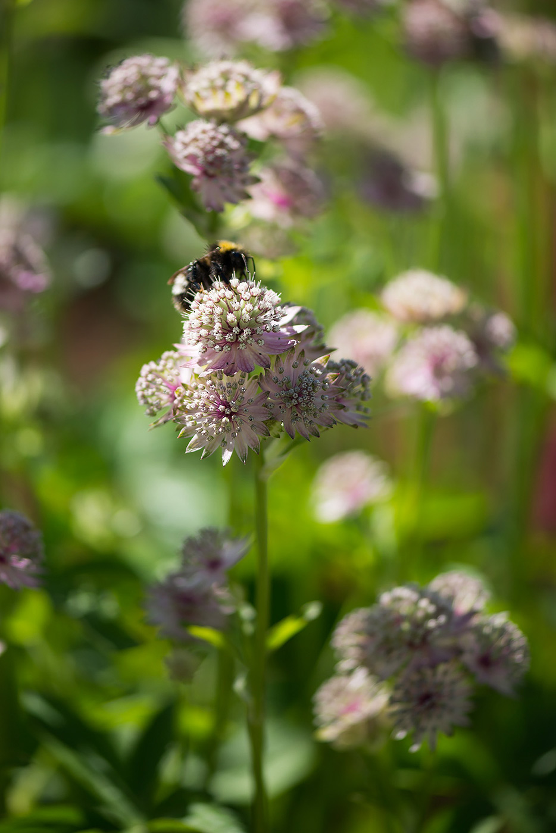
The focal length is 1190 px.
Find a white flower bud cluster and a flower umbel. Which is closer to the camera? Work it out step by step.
White flower bud cluster: pixel (420, 660), depth ≈ 35.0 cm
Flower umbel: pixel (235, 327), depth ≈ 31.3 cm
Comparison: 31.3 < 35.0
Answer: flower umbel
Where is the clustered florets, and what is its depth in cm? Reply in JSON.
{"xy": [227, 368], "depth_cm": 31.4}
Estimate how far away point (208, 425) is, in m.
0.315
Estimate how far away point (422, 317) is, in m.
0.451
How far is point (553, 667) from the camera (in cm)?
51.4
